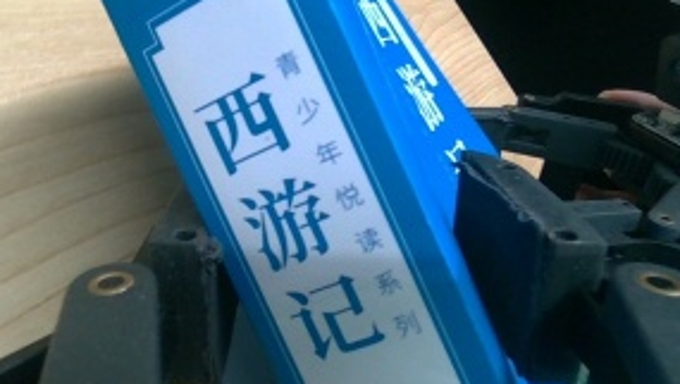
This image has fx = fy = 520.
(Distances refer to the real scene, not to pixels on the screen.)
How far do you reckon point (x=614, y=354) is from point (x=10, y=378)? Reply in plain English. Answer: Approximately 2.9 inches.
i need the depth for point (x=337, y=196)
Reply in plain English. Answer: 2.8 inches or so.
Tell me the distance from the viewpoint to point (x=678, y=282). Reply in plain English. Answer: Roughly 2.7 inches from the viewpoint.
Point (x=614, y=354) is how far from the camera? Reply in plain English. Answer: Somewhere near 2.7 inches.
Depth reading at point (x=208, y=118)? Reply in plain English. Answer: Estimated at 2.9 inches.
depth of point (x=96, y=301)
Reply in plain English. Answer: The depth is 2.5 inches.
